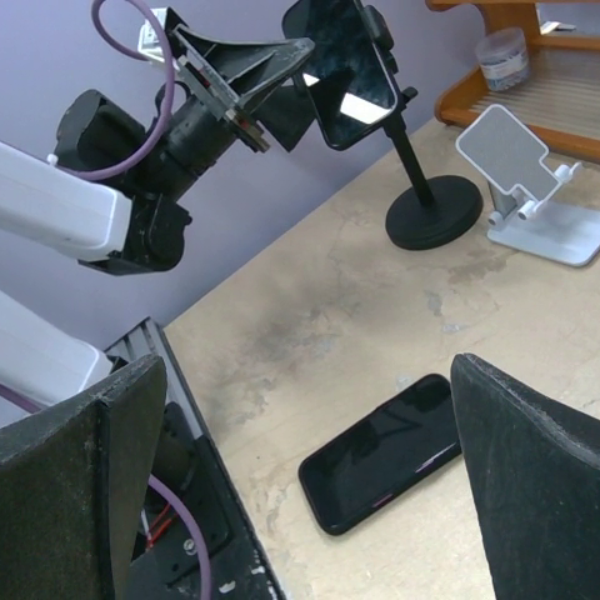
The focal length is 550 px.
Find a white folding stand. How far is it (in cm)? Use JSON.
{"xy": [551, 230], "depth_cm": 51.6}
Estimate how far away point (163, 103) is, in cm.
46.8
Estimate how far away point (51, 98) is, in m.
0.584
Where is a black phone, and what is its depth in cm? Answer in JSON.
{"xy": [345, 78], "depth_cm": 46.7}
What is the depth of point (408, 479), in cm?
41.5
